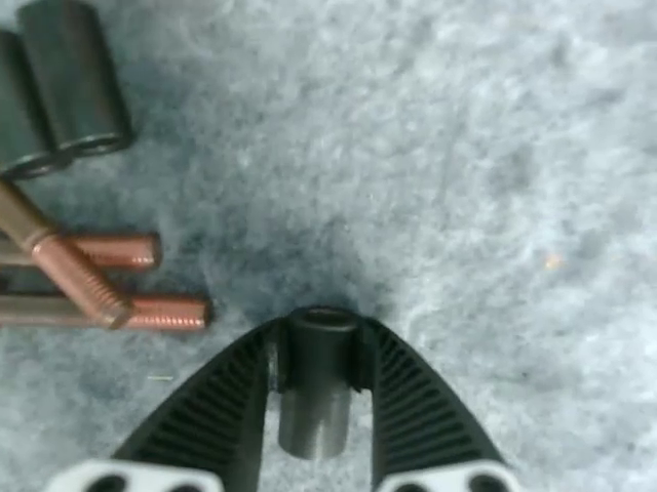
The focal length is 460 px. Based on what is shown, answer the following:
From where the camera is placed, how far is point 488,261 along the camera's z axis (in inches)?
4.34

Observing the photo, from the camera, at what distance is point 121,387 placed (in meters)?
0.133

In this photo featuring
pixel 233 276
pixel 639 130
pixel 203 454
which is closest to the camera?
pixel 203 454

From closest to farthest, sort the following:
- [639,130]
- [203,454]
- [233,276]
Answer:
[203,454], [639,130], [233,276]

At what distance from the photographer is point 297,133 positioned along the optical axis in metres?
0.112

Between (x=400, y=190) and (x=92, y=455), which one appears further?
(x=92, y=455)

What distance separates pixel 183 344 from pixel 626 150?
0.119 metres

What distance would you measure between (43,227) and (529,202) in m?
0.116

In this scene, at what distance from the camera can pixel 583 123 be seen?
102 mm

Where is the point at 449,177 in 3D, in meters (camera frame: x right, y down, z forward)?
(0.025, -0.016, 0.108)

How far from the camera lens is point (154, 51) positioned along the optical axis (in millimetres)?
115

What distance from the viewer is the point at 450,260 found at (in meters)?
0.112

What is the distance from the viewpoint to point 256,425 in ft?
0.311

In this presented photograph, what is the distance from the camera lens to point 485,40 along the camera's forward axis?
0.102 metres

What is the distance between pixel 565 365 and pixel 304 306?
65 millimetres

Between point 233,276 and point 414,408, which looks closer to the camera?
point 414,408

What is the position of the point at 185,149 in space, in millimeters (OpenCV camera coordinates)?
(-39, -25, 118)

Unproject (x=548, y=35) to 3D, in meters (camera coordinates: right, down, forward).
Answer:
(0.045, -0.046, 0.100)

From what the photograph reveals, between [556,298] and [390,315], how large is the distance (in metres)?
0.039

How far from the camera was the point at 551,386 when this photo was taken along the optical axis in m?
0.113

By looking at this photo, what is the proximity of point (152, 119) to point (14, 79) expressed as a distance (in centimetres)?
3.2

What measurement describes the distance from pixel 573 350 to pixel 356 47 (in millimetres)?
87
